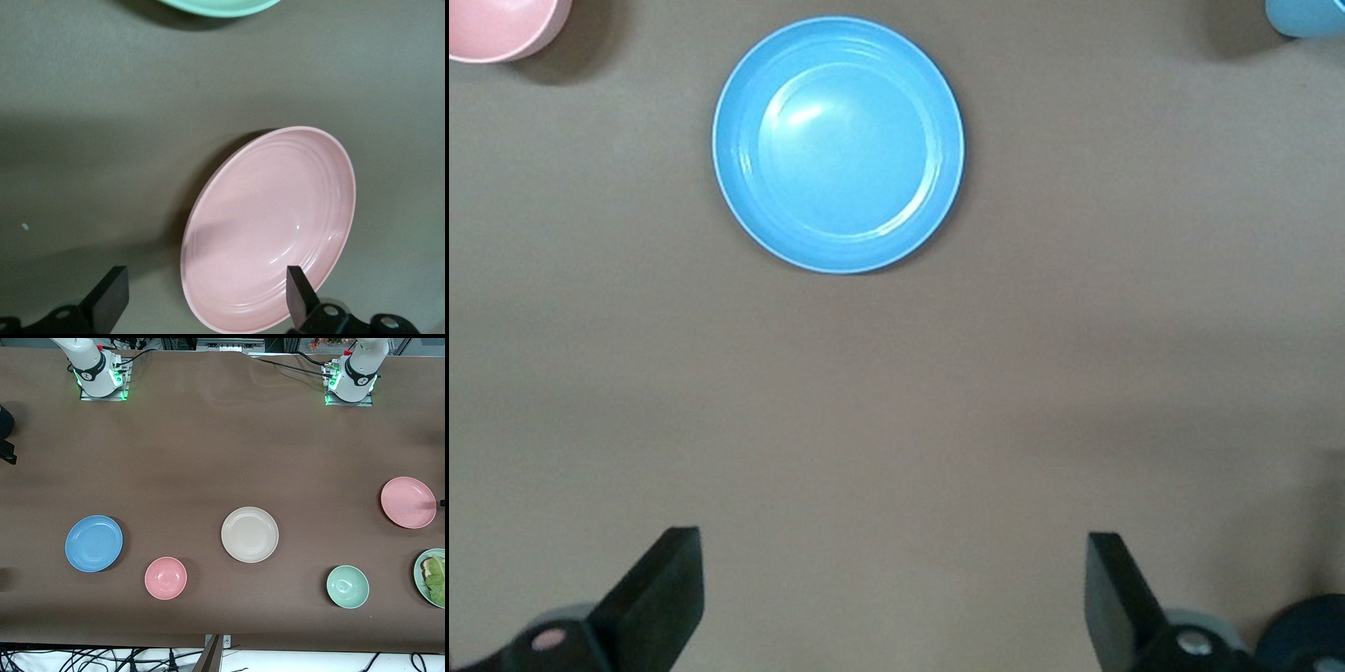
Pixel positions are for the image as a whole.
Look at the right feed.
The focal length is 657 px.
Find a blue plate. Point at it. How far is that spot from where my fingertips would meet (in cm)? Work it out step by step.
Where the fingertips would meet: pixel (900, 548), depth ~ 16.4 cm
Blue plate: pixel (840, 142), depth ~ 53.4 cm
Ahead = object depth - fingertip depth = 53.4 - 16.4 = 37.0 cm
Right of the fingertips ~ -7.3 cm
Down from the fingertips ~ -19.5 cm
Straight-line distance = sqrt(ahead**2 + right**2 + down**2) = sqrt(37.0**2 + (-7.3)**2 + (-19.5)**2) = 42.5 cm
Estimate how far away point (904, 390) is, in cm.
57.8
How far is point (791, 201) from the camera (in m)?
0.54
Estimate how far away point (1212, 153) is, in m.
0.54
